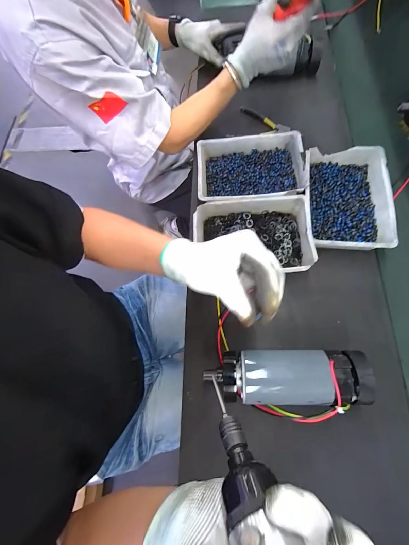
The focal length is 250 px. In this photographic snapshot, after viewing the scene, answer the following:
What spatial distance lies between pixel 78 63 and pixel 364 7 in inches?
32.43

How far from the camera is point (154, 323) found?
584 millimetres

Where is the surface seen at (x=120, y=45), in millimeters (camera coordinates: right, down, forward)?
(-144, -395, 409)

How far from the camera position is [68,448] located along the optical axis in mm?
300

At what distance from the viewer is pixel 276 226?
0.448 metres

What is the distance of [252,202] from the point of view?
0.441 meters

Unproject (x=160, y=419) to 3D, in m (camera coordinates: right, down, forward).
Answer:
(-0.090, 0.304, 0.538)

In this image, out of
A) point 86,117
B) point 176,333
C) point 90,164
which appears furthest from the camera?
point 90,164

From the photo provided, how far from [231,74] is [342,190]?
0.995ft

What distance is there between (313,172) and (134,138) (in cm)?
36.1

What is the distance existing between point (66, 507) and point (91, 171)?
178.5cm

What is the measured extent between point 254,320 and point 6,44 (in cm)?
51.3

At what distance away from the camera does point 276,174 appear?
0.489 m

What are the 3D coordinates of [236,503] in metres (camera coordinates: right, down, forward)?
(0.019, 0.137, 0.155)

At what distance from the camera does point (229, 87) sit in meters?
0.442

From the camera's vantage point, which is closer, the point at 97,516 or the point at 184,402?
the point at 97,516

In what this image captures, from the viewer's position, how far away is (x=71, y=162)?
164.5 centimetres

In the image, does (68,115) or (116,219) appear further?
(68,115)

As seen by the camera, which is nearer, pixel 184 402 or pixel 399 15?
pixel 184 402

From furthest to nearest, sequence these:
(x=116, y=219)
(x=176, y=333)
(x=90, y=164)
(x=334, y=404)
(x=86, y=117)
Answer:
(x=90, y=164) → (x=176, y=333) → (x=86, y=117) → (x=116, y=219) → (x=334, y=404)

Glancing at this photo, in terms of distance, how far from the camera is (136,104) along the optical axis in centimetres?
42.5

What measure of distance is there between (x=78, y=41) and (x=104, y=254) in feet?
1.036

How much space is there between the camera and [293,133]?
0.464 meters
